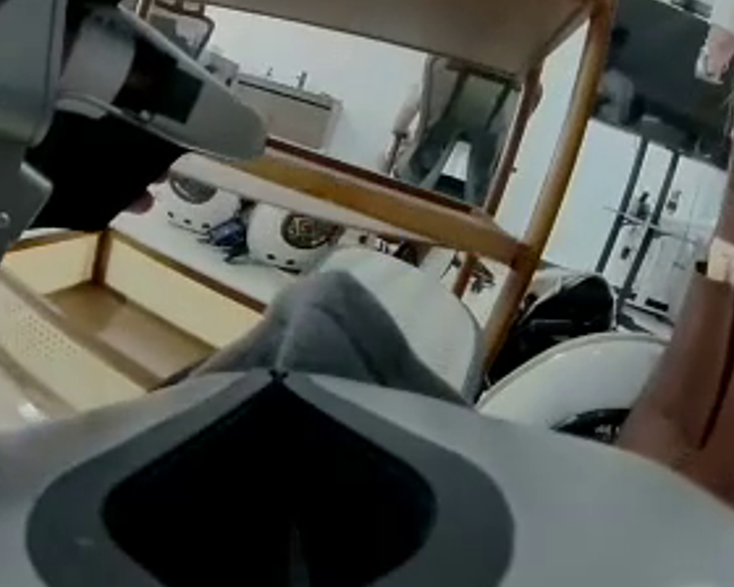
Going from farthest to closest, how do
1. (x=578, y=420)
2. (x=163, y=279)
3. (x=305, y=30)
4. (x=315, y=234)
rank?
(x=305, y=30), (x=315, y=234), (x=163, y=279), (x=578, y=420)

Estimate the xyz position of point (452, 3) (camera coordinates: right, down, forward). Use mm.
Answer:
(97, -274, 320)

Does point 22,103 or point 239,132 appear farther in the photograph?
point 239,132

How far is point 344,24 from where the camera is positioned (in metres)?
0.477

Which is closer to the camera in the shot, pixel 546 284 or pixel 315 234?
pixel 546 284

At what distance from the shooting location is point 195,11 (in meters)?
1.820

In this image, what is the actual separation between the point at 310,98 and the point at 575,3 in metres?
2.576

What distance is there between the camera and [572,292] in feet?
2.682

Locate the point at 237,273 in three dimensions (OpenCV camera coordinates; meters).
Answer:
(-0.404, -0.052, 1.205)

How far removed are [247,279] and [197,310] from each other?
51.3cm

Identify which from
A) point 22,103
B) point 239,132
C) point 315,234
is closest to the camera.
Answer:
point 22,103

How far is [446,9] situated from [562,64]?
2.998m

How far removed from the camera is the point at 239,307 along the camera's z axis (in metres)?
0.681

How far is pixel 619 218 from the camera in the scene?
191.2cm

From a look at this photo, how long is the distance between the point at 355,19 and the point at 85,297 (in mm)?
707

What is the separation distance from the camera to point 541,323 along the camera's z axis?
844 mm

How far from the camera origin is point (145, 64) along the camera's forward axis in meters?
0.105

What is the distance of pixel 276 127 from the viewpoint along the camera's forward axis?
2589 millimetres

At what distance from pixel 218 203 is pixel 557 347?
110.9 cm

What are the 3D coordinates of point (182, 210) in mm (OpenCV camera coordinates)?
(-644, -270, 1260)

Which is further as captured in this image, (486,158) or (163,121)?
(486,158)

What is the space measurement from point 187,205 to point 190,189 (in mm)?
66

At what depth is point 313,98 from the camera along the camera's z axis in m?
2.498
